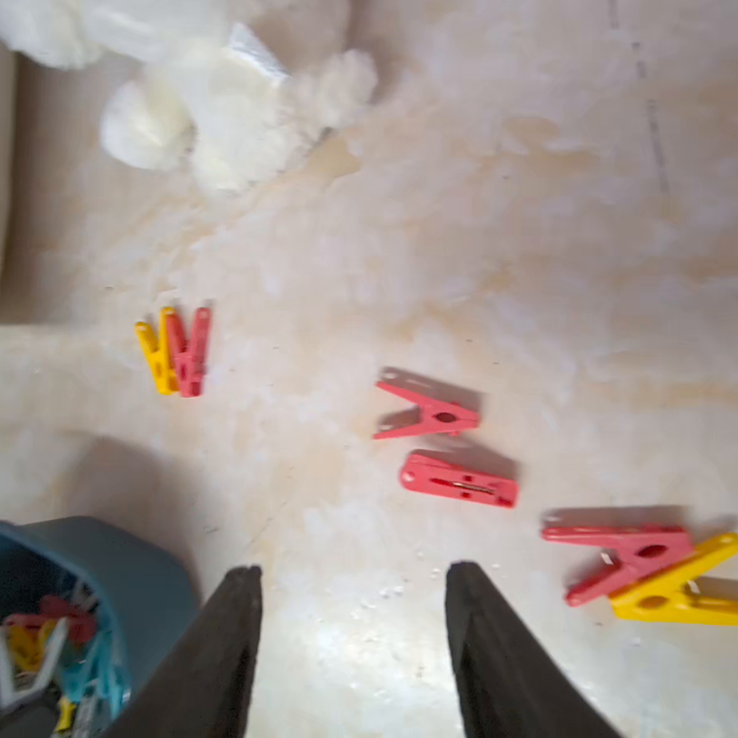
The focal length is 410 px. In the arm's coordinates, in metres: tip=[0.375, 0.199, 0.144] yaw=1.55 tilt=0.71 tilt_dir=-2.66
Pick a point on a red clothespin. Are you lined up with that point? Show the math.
Red clothespin: at (428, 475)
Where the gripper would land if lowered vertically: (456, 506)
Gap right in the image ≈ -0.010 m
Gap up in the image ≈ 0.016 m
Image right, in the arm's axes = (cos(yaw), sin(yaw)) = (cos(1.55), sin(1.55)) = (0.021, 1.000)
Image up, in the arm's axes = (-sin(yaw), cos(yaw)) = (-1.000, 0.021)
Move = gap right · image right + gap up · image up = -0.010 · (0.021, 1.000) + 0.016 · (-1.000, 0.021) = (-0.016, -0.010) m
New position = tip + move = (0.375, 0.199) + (-0.016, -0.010) = (0.359, 0.189) m
Distance to move = √((-0.016)² + (-0.010)²) = 0.019 m
Lined up (within 0.02 m)? 0.019 < 0.02, so yes
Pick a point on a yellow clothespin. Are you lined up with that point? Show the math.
Yellow clothespin: at (658, 601)
Where the gripper would land if lowered vertically: (456, 506)
Gap right in the image ≈ 0.084 m
Gap up in the image ≈ -0.030 m
Image right, in the arm's axes = (cos(yaw), sin(yaw)) = (cos(1.55), sin(1.55)) = (0.021, 1.000)
Image up, in the arm's axes = (-sin(yaw), cos(yaw)) = (-1.000, 0.021)
Move = gap right · image right + gap up · image up = 0.084 · (0.021, 1.000) + (-0.030) · (-1.000, 0.021) = (0.032, 0.083) m
New position = tip + move = (0.375, 0.199) + (0.032, 0.083) = (0.407, 0.282) m
Distance to move = √(0.032² + 0.083²) = 0.089 m
Lined up (within 0.02 m)? 0.089 ≥ 0.02, so no
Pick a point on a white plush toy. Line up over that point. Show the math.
White plush toy: at (248, 80)
Where the gripper would land if lowered vertically: (456, 506)
Gap right in the image ≈ -0.073 m
Gap up in the image ≈ 0.183 m
Image right, in the arm's axes = (cos(yaw), sin(yaw)) = (cos(1.55), sin(1.55)) = (0.021, 1.000)
Image up, in the arm's axes = (-sin(yaw), cos(yaw)) = (-1.000, 0.021)
Move = gap right · image right + gap up · image up = -0.073 · (0.021, 1.000) + 0.183 · (-1.000, 0.021) = (-0.185, -0.069) m
New position = tip + move = (0.375, 0.199) + (-0.185, -0.069) = (0.190, 0.130) m
Distance to move = √((-0.185)² + (-0.069)²) = 0.197 m
Lined up before the move (within 0.02 m)? 0.197 ≥ 0.02, so no
